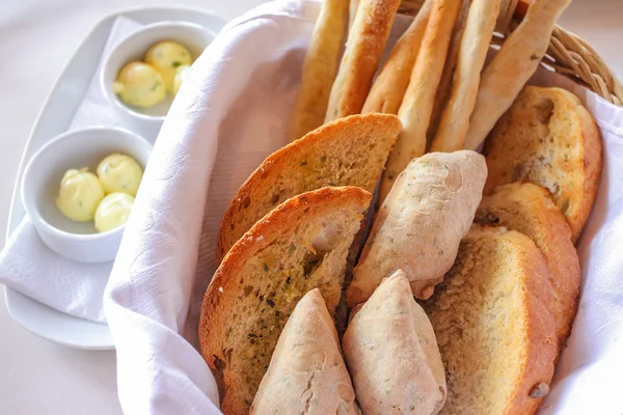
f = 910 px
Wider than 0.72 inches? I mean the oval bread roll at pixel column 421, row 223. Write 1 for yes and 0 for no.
1
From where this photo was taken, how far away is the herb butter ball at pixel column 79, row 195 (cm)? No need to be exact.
53 centimetres
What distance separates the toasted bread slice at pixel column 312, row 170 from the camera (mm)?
475 millimetres
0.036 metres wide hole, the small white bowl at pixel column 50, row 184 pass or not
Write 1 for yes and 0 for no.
0
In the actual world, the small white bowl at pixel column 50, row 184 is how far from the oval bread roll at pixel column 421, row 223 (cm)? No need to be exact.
23 centimetres
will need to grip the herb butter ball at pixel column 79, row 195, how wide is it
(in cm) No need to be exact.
3 centimetres
